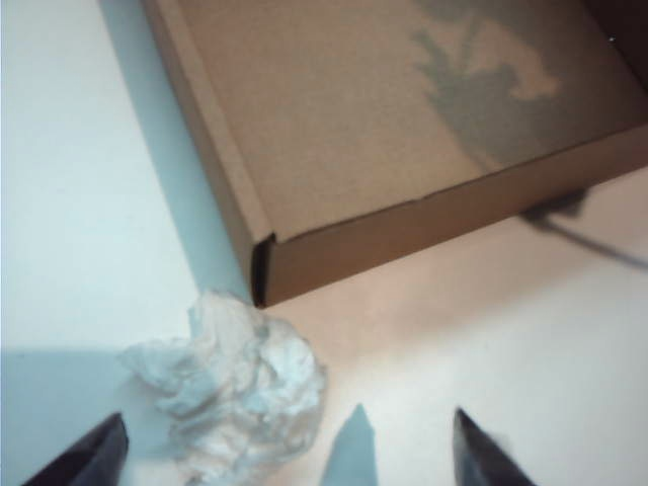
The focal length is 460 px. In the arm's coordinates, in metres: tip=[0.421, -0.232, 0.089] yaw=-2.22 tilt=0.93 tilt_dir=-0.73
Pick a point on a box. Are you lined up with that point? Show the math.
Box: at (368, 131)
Where the gripper would land if lowered straight down: (284, 431)
Offset right in the picture ≈ 0.026 m
Offset up in the picture ≈ 0.110 m
Picture right, in the arm's axes = (cos(yaw), sin(yaw)) = (cos(-2.22), sin(-2.22)) = (-0.605, -0.797)
Picture up, in the arm's axes = (-sin(yaw), cos(yaw)) = (0.797, -0.605)
Move = offset right × picture right + offset up × picture up = 0.026 × (-0.605, -0.797) + 0.110 × (0.797, -0.605) = (0.072, -0.087) m
Target = tip + move = (0.421, -0.232) + (0.072, -0.087) = (0.493, -0.319) m
Length of the move = √(0.072² + (-0.087)²) = 0.113 m
Lined up (within 0.02 m)? 0.113 ≥ 0.02, so no
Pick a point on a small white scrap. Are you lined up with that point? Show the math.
Small white scrap: at (244, 384)
Where the gripper would land if lowered straight down: (284, 431)
Offset right in the picture ≈ -0.011 m
Offset up in the picture ≈ 0.012 m
Picture right, in the arm's axes = (cos(yaw), sin(yaw)) = (cos(-2.22), sin(-2.22)) = (-0.605, -0.797)
Picture up, in the arm's axes = (-sin(yaw), cos(yaw)) = (0.797, -0.605)
Move = offset right × picture right + offset up × picture up = -0.011 × (-0.605, -0.797) + 0.012 × (0.797, -0.605) = (0.016, 0.002) m
Target = tip + move = (0.421, -0.232) + (0.016, 0.002) = (0.437, -0.230) m
Length of the move = √(0.016² + 0.002²) = 0.016 m
Lined up (within 0.02 m)? 0.016 < 0.02, so yes
